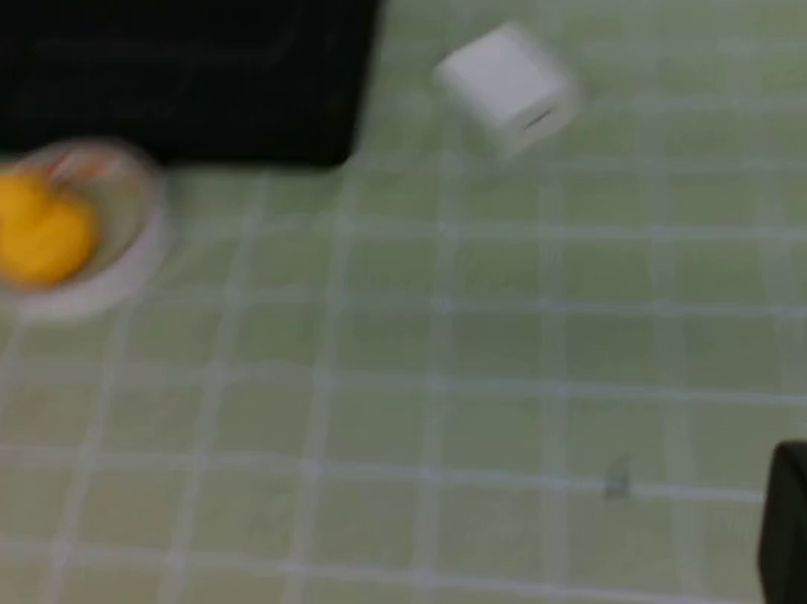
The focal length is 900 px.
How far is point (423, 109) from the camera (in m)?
0.456
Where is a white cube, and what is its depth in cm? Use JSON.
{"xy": [508, 82], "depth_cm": 42.5}
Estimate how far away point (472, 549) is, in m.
0.335
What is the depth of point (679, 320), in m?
0.377
